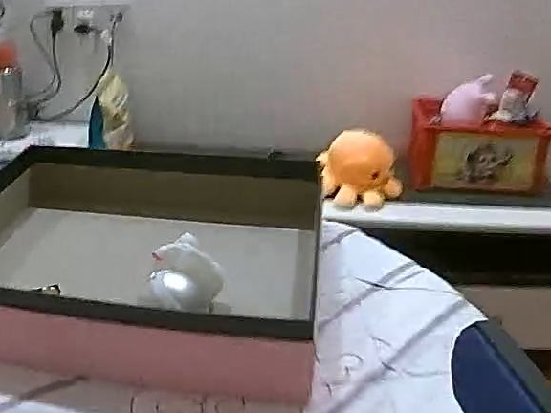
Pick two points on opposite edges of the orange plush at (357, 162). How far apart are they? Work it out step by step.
True size ≈ 17.5 cm
Opposite edges: (352, 129), (365, 210)
Size in pixels = √((365 - 352)² + (210 - 129)²) = 82 px
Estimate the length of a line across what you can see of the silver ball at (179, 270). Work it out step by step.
True size ≈ 4.6 cm
Opposite edges: (155, 267), (223, 278)
Size in pixels = √((223 - 155)² + (278 - 267)²) = 69 px
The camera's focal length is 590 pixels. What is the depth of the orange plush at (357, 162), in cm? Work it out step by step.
Depth = focal length · true size / size in pixels = 590 · 17.5 / 82 = 125.9 cm
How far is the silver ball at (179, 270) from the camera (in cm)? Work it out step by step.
Depth = focal length · true size / size in pixels = 590 · 4.6 / 69 = 39.3 cm
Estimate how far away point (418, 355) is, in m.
0.343
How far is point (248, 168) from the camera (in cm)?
51.8
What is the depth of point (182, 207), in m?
0.530
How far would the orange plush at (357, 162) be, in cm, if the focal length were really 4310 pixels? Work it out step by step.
Depth = focal length · true size / size in pixels = 4310 · 17.5 / 82 = 919.8 cm
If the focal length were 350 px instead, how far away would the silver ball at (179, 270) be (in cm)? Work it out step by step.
Depth = focal length · true size / size in pixels = 350 · 4.6 / 69 = 23.3 cm
